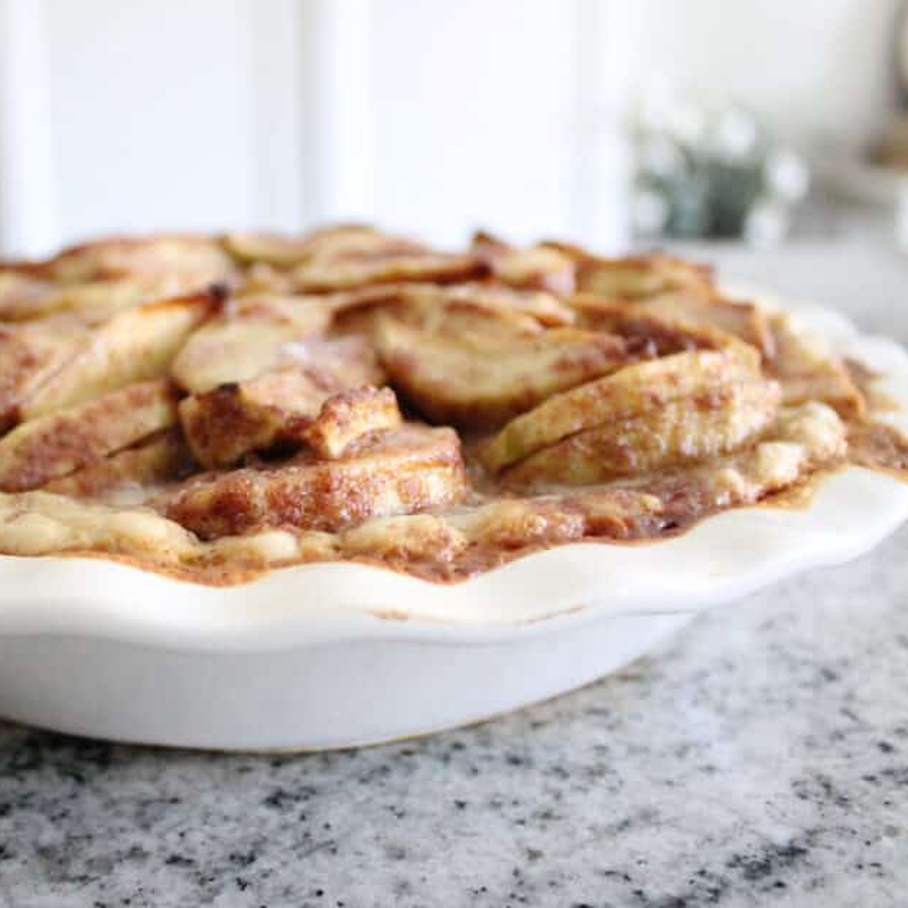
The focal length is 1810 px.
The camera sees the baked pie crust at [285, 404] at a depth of 36 centimetres.
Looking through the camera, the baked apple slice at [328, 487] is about 34 centimetres away.
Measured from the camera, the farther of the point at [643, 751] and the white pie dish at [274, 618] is the point at [643, 751].
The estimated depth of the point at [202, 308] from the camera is 42 centimetres.
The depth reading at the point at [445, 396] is 38 centimetres.
